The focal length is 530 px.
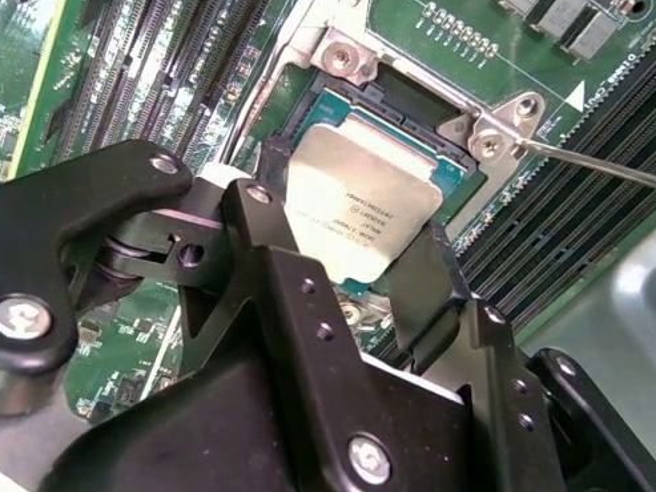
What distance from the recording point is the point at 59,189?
0.273 ft

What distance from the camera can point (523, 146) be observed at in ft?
0.467

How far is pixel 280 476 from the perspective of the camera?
62 mm

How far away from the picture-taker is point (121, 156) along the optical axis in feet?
0.325

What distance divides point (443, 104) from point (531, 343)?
0.098 meters

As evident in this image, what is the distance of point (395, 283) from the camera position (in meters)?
0.153

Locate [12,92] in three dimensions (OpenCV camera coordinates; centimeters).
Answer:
(-8.2, -4.0, 13.2)

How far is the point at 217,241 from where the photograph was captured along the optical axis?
10.7cm

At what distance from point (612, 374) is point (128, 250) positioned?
0.145m

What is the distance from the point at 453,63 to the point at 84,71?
0.302ft

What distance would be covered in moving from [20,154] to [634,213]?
16.5cm

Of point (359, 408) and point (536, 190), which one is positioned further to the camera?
point (536, 190)

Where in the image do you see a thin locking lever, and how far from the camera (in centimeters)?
(624,172), 11.4 centimeters

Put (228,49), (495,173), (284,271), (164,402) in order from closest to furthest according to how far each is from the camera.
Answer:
(164,402) → (284,271) → (228,49) → (495,173)

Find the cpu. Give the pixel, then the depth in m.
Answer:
(361, 198), 0.144 m

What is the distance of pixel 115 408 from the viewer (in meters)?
0.208

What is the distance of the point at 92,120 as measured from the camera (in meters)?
0.135

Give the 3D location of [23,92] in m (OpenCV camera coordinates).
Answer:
(-0.079, -0.040, 0.132)

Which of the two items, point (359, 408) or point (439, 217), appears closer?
point (359, 408)
